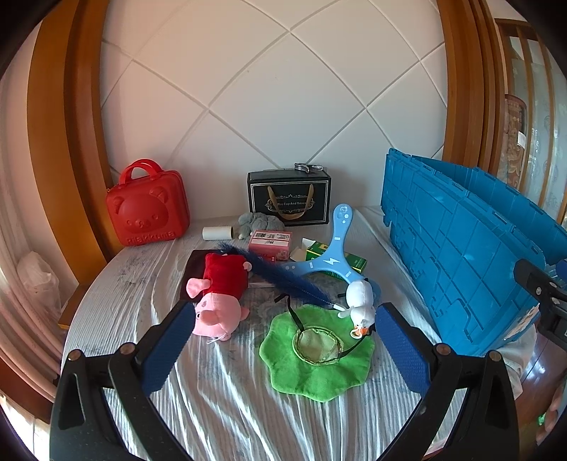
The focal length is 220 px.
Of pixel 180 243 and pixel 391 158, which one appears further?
pixel 180 243

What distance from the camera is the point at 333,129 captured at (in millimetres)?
728

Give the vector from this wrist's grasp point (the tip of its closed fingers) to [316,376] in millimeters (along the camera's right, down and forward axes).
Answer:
(58, 195, 180)

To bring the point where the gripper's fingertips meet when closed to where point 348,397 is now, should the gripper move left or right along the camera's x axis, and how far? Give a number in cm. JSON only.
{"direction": "right", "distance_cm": 11.1}

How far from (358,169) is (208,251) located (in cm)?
65.2

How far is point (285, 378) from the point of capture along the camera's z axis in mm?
314

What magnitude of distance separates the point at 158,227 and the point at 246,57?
65.0 cm

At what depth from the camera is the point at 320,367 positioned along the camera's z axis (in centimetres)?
32.2

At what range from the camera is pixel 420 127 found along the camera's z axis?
0.742m

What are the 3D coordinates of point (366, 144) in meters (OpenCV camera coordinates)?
(0.337, -0.380, 0.771)

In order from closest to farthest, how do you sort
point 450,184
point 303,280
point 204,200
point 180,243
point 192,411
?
point 192,411, point 450,184, point 303,280, point 180,243, point 204,200

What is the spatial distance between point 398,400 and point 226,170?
2.717 ft

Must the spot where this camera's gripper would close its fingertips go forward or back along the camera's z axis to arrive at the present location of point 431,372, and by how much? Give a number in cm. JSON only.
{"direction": "back", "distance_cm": 7.6}

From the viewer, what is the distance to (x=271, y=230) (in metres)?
0.668

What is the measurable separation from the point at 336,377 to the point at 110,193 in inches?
31.48

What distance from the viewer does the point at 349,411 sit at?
259 millimetres

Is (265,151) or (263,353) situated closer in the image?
(263,353)

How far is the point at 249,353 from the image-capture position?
0.369 meters

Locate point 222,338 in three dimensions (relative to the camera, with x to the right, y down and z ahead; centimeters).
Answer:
(-11.7, 19.3, 38.2)

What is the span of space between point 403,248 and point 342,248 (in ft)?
0.543

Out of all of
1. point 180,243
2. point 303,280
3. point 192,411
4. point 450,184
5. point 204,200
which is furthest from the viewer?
point 204,200

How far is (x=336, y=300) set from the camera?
0.480m

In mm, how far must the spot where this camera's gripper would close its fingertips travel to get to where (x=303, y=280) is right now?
364

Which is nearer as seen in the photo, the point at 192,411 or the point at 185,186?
the point at 192,411

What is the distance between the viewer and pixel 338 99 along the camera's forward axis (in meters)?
0.666

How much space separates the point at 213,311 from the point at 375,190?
0.823m

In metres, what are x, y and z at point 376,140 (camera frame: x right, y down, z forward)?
(0.384, -0.401, 0.765)
